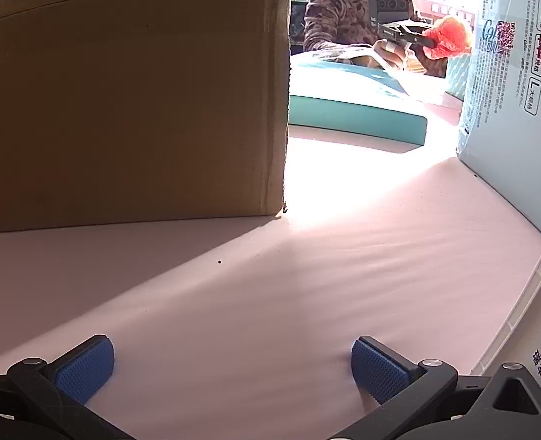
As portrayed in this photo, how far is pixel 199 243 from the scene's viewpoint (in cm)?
21.3

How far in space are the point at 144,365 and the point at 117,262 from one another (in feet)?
0.246

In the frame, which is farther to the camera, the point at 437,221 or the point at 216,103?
the point at 437,221

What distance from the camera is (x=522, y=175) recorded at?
0.268 metres

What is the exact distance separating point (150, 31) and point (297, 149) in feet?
0.657

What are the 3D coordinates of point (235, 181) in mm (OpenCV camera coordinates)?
(-21, -23, 222)

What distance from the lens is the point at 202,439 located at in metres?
0.114

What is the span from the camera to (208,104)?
0.190m

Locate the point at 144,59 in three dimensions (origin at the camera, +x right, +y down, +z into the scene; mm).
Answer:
(-62, -83, 169)

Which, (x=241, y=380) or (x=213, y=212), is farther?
(x=213, y=212)

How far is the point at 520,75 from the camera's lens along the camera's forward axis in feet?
0.809

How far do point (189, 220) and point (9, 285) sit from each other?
121 millimetres

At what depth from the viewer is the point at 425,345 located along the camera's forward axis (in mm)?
157

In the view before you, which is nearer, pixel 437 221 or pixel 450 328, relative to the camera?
pixel 450 328

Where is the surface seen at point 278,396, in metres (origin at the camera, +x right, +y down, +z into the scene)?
(0.004, 0.068, 0.132)

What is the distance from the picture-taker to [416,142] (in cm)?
38.8

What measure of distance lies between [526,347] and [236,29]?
18.4cm

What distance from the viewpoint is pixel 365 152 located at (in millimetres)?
350

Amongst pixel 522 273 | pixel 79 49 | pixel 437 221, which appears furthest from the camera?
pixel 437 221

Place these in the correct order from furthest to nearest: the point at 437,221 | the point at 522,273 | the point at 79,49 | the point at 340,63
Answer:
the point at 340,63, the point at 437,221, the point at 522,273, the point at 79,49

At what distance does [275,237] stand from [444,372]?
5.90 inches

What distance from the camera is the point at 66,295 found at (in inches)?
6.69

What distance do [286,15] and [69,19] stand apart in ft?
0.362
